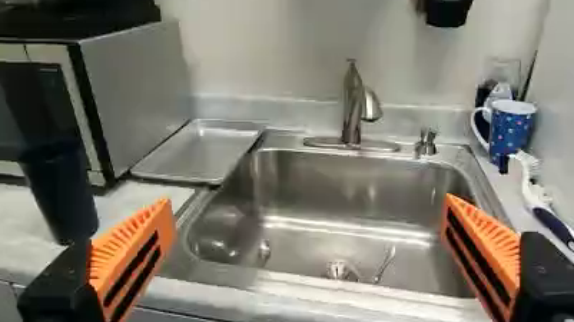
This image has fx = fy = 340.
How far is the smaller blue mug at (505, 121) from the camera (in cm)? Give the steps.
Actual size ~ 12.1 cm
Endpoints: (493, 101), (522, 148)
Size in pixels = sqrt((522 - 493)**2 + (148 - 101)**2) = 55 px
Depth = focal length * actual size / size in pixels = 340 * 12.1 / 55 = 74.8 cm
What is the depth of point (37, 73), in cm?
61.9
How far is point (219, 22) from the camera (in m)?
0.970
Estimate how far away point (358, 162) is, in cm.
88.6
